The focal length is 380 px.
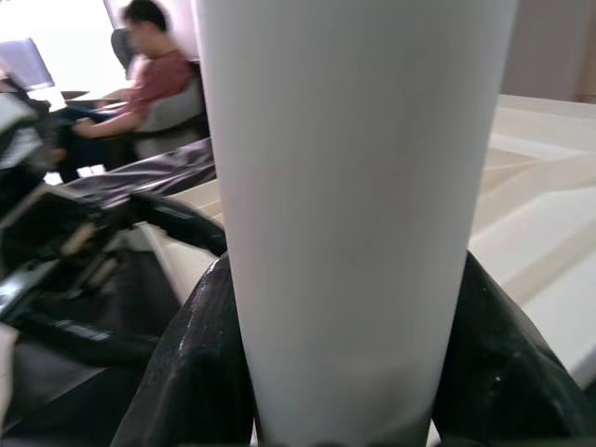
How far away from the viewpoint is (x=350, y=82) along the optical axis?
0.151 feet

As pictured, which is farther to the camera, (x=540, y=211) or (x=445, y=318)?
(x=540, y=211)

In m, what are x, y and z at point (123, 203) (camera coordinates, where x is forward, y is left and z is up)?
(0.195, 0.091, 0.008)

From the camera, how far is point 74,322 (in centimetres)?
14.0

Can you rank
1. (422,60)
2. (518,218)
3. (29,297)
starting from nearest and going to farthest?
(422,60) < (29,297) < (518,218)

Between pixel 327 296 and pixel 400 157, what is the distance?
21mm

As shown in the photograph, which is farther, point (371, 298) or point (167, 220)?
point (167, 220)

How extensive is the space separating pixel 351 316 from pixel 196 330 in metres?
0.024

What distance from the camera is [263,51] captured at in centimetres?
4.7

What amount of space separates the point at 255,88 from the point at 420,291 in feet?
0.119

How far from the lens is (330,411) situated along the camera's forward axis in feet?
0.188

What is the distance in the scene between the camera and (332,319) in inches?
2.07

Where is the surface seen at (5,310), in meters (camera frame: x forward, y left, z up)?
(0.138, 0.108, -0.034)

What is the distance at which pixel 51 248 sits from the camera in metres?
0.163

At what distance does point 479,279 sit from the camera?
6.4 cm

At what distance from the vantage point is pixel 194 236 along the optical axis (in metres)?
0.191

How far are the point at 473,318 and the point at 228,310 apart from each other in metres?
0.039

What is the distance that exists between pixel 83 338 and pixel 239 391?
0.107 meters

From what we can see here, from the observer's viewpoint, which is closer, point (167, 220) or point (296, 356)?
point (296, 356)

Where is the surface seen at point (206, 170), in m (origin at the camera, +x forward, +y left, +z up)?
(0.547, 0.134, 0.071)

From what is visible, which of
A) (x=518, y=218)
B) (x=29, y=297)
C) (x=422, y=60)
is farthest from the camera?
(x=518, y=218)

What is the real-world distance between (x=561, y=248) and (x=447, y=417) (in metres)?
0.254

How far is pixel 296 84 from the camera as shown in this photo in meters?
0.047
